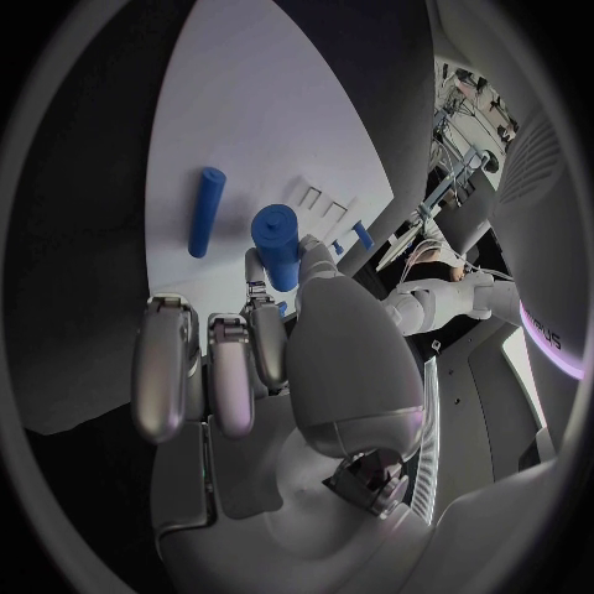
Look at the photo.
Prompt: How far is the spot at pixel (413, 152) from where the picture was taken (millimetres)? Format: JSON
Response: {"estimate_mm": 199}

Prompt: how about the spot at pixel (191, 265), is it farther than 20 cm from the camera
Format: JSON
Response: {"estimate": false}

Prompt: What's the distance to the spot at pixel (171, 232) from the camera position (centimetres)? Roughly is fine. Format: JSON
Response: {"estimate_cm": 9}

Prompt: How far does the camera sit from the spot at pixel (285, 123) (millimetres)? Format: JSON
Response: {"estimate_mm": 84}

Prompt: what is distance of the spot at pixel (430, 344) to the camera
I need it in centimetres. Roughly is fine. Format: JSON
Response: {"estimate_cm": 229}

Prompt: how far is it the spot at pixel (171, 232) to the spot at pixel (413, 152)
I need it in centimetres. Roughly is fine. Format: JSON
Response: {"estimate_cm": 35}

